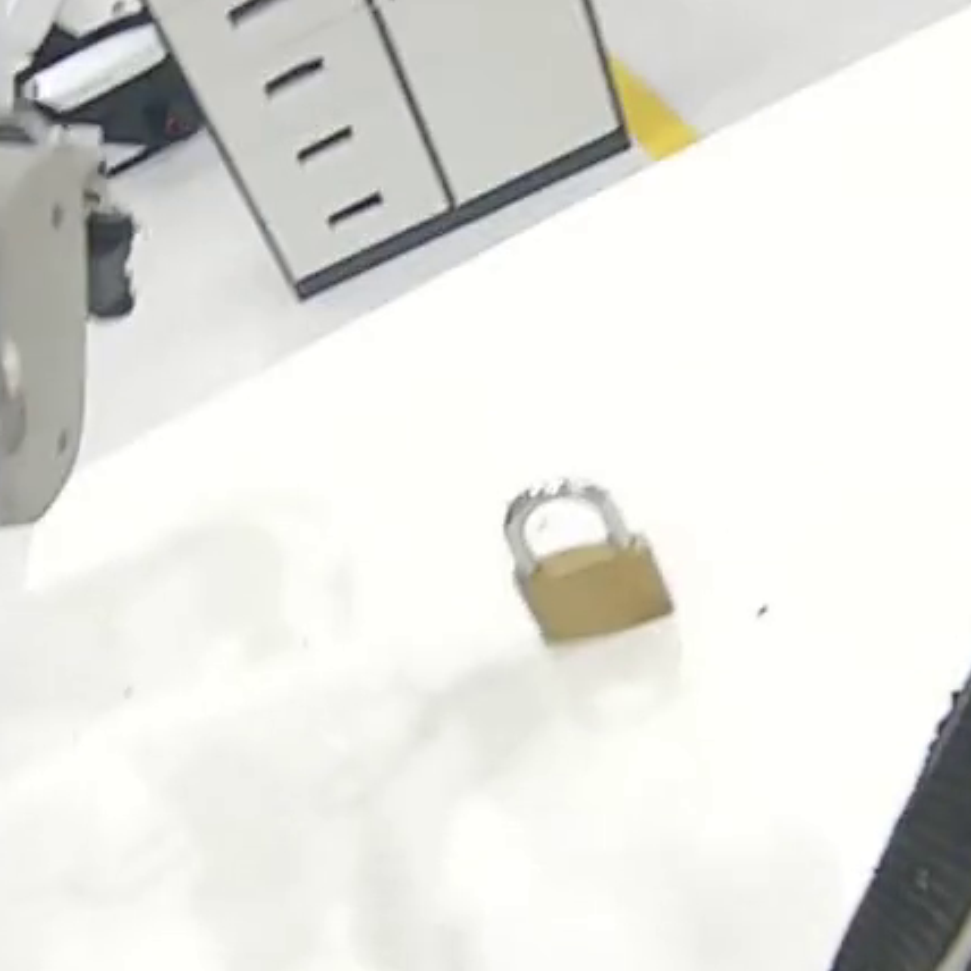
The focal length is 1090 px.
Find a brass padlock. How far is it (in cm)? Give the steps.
Pixel: (593, 566)
Edges: (513, 583), (644, 537)
Size in pixels = sqrt((644 - 513)^2 + (583 - 537)^2) = 139 px
Physical size ≈ 4.3 cm
Distance = focal length * physical size / size in pixels = 1090 * 4.3 / 139 = 33.7 cm
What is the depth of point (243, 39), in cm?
188.4
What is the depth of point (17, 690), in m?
0.517
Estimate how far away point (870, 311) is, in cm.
40.0
